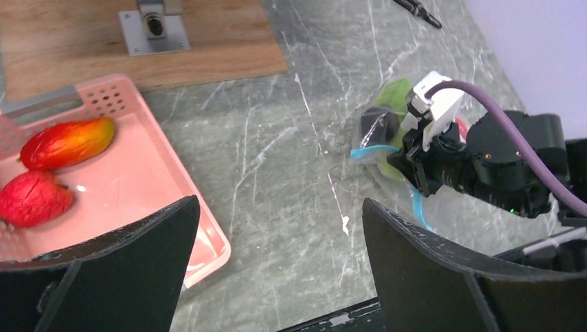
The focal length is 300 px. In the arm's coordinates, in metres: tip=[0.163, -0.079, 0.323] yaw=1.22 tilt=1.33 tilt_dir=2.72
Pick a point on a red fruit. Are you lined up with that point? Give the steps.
Red fruit: at (34, 199)
Where the gripper would land if it went straight down: (225, 267)
Offset right in the picture: about -0.231 m
Offset up in the picture: about 0.060 m
Picture right, in the arm's axes = (cos(yaw), sin(yaw)) = (cos(1.22), sin(1.22)) = (0.344, 0.939)
Picture up, in the arm's axes = (-sin(yaw), cos(yaw)) = (-0.939, 0.344)
Move = offset right * picture right + offset up * picture up = -0.231 * (0.344, 0.939) + 0.060 * (-0.939, 0.344) = (-0.136, -0.196) m
New position = tip + move = (0.163, -0.079) + (-0.136, -0.196) = (0.027, -0.275) m
Length of the move = sqrt((-0.136)^2 + (-0.196)^2) = 0.239 m
Lined up (within 0.02 m)? 0.239 >= 0.02, so no
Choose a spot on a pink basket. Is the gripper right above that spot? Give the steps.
Pink basket: at (138, 180)
Where the gripper would land if it went straight down: (225, 267)
Offset right in the picture: about -0.138 m
Offset up in the picture: about 0.116 m
Picture right, in the arm's axes = (cos(yaw), sin(yaw)) = (cos(1.22), sin(1.22)) = (0.344, 0.939)
Picture up, in the arm's axes = (-sin(yaw), cos(yaw)) = (-0.939, 0.344)
Move = offset right * picture right + offset up * picture up = -0.138 * (0.344, 0.939) + 0.116 * (-0.939, 0.344) = (-0.156, -0.090) m
New position = tip + move = (0.163, -0.079) + (-0.156, -0.090) = (0.007, -0.169) m
Length of the move = sqrt((-0.156)^2 + (-0.090)^2) = 0.180 m
Lined up (within 0.02 m)? 0.180 >= 0.02, so no
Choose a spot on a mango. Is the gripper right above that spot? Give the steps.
Mango: at (67, 142)
Where the gripper would land if it went straight down: (225, 267)
Offset right in the picture: about -0.223 m
Offset up in the picture: about 0.142 m
Picture right, in the arm's axes = (cos(yaw), sin(yaw)) = (cos(1.22), sin(1.22)) = (0.344, 0.939)
Picture up, in the arm's axes = (-sin(yaw), cos(yaw)) = (-0.939, 0.344)
Move = offset right * picture right + offset up * picture up = -0.223 * (0.344, 0.939) + 0.142 * (-0.939, 0.344) = (-0.210, -0.161) m
New position = tip + move = (0.163, -0.079) + (-0.210, -0.161) = (-0.047, -0.240) m
Length of the move = sqrt((-0.210)^2 + (-0.161)^2) = 0.265 m
Lined up (within 0.02 m)? 0.265 >= 0.02, so no
